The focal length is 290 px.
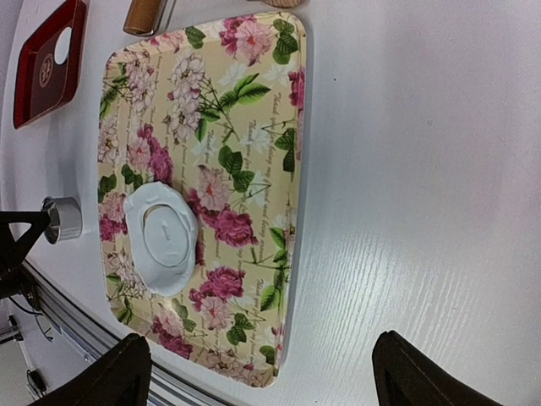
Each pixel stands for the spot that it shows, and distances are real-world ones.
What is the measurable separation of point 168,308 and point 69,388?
21.9 cm

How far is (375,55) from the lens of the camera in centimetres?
16.0

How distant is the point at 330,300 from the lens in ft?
0.640

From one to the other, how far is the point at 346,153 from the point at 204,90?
0.119 metres

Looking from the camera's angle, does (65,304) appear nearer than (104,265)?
No

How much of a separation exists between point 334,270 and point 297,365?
94 millimetres

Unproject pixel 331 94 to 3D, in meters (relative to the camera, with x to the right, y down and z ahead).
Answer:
(0.044, -0.070, 0.177)

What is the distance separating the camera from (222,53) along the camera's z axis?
203 mm

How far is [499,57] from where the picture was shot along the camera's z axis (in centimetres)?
12.5

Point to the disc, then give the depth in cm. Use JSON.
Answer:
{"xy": [170, 241], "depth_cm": 23.8}

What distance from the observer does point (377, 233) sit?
0.176 meters

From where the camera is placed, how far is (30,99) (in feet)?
1.235

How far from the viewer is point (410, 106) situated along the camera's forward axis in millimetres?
157

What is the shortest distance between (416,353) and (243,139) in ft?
0.563

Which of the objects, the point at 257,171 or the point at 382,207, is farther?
the point at 257,171

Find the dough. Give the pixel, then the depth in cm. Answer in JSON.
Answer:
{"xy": [141, 201], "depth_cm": 25.3}

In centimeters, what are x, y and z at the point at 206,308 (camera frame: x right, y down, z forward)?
(-5.0, 9.2, 24.0)

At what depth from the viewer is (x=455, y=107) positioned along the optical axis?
144 millimetres

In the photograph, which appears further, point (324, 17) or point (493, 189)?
point (324, 17)
